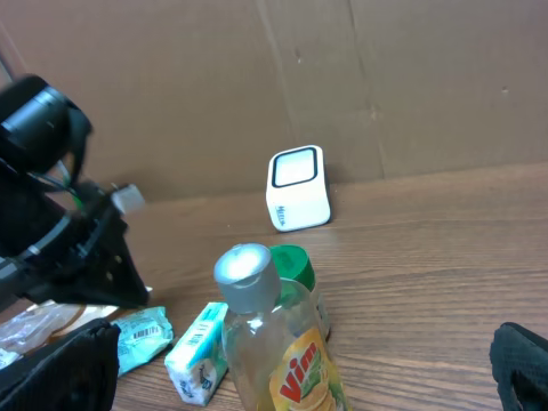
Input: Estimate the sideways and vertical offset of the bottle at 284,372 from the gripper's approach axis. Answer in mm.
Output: 17 millimeters left / 93 millimeters down
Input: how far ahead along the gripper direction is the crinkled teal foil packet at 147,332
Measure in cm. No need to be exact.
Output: approximately 22 centimeters
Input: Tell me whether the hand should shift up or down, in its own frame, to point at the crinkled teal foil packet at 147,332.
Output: down
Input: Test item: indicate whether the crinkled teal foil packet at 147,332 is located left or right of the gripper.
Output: left
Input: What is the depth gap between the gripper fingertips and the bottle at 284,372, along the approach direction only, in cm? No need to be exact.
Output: approximately 7 centimeters
